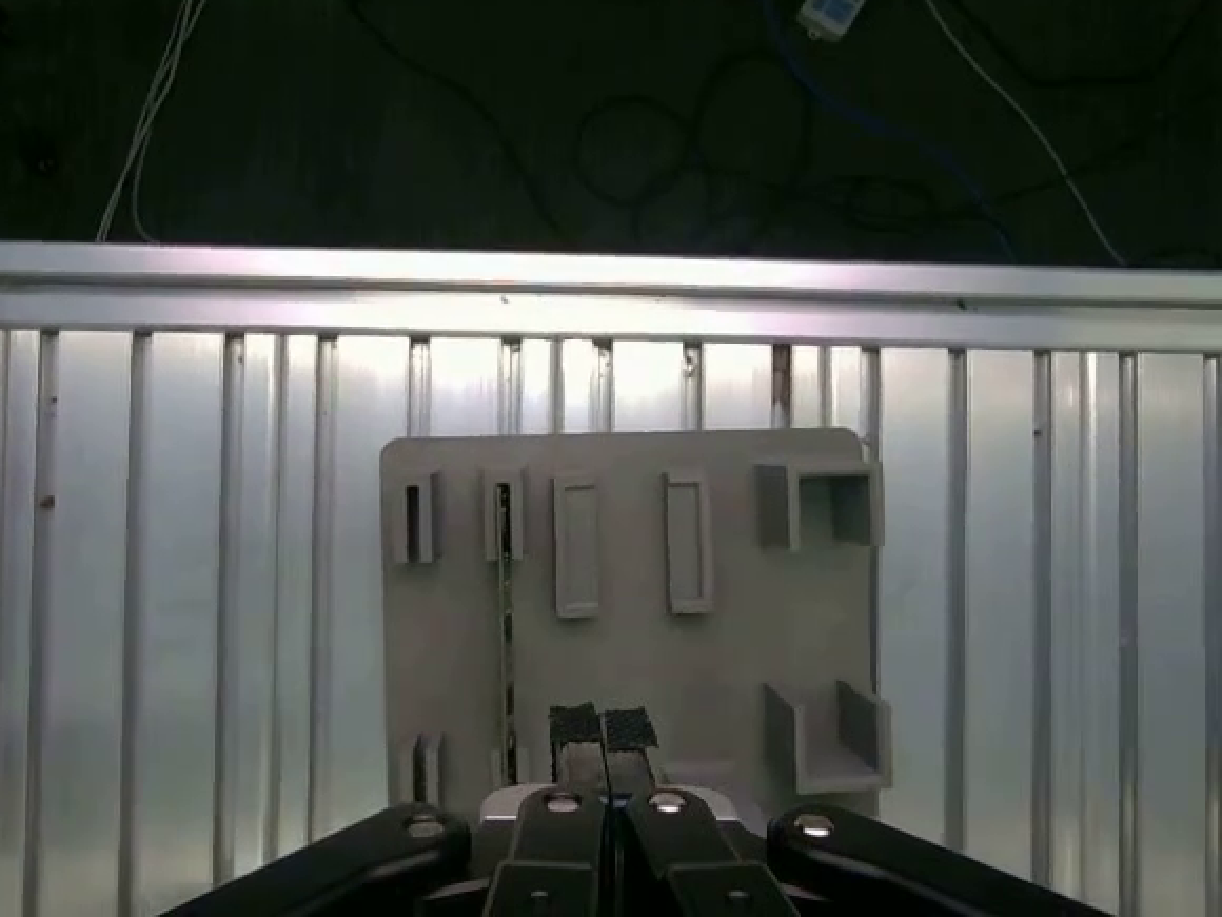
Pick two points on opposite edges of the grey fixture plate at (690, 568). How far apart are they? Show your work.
Physical span ≈ 20.8 cm
Edges: (386, 629), (871, 619)
Span in pixels = √((871 − 386)² + (629 − 619)²) = 485 px
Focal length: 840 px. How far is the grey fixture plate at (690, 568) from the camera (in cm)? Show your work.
Depth = focal length × physical span ÷ span in pixels = 840 × 20.8 ÷ 485 = 36.0 cm
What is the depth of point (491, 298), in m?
0.366
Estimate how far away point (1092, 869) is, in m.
0.365
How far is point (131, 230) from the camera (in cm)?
117.4
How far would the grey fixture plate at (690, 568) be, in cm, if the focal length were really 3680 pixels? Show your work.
Depth = focal length × physical span ÷ span in pixels = 3680 × 20.8 ÷ 485 = 157.8 cm
